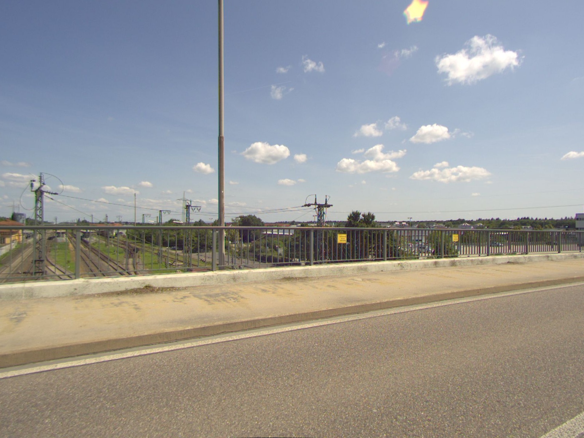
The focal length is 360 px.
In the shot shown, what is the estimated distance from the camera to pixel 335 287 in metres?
7.13

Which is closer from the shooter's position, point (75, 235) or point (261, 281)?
point (75, 235)

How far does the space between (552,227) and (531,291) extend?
30.5ft

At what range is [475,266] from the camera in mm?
10746

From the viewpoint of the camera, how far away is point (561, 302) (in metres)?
7.09

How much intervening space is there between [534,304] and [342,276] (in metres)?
3.67

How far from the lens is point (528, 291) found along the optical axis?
7963 mm

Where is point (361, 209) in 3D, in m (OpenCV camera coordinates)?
(12.18, -1.58, 63.48)

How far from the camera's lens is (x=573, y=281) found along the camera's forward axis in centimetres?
950

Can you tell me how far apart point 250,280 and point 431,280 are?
4.00 m

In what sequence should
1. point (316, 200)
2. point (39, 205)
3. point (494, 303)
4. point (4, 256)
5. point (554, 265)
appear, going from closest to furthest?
point (4, 256), point (494, 303), point (554, 265), point (39, 205), point (316, 200)

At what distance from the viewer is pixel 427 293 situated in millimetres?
7029

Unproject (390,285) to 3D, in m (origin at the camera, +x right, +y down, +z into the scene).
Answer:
(2.01, 1.31, 7.50)

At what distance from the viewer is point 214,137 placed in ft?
25.7

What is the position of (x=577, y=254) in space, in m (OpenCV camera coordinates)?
(12.22, 1.46, 15.95)

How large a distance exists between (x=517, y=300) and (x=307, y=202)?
24220 millimetres

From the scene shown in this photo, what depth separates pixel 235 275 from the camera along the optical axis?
755 centimetres

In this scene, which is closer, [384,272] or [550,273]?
[384,272]

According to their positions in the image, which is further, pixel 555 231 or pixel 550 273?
pixel 555 231

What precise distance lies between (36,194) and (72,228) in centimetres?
1781

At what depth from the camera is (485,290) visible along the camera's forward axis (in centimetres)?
796

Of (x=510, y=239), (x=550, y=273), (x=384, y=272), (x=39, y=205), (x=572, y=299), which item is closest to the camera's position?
(x=572, y=299)

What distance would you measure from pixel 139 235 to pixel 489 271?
29.1 ft
